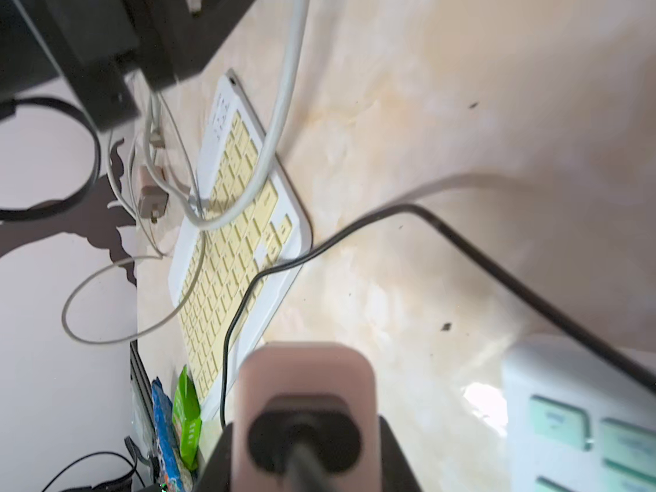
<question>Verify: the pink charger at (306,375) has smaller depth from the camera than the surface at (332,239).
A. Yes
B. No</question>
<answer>A</answer>
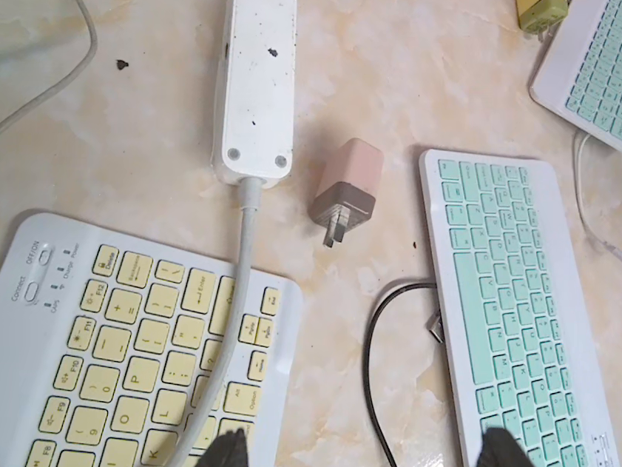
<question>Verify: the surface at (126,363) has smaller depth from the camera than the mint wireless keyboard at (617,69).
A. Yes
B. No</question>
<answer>A</answer>
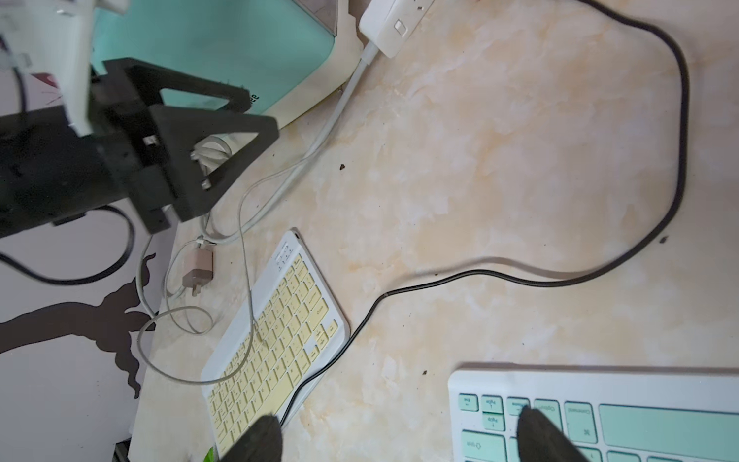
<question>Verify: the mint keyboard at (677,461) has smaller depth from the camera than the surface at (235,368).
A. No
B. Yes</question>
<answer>B</answer>
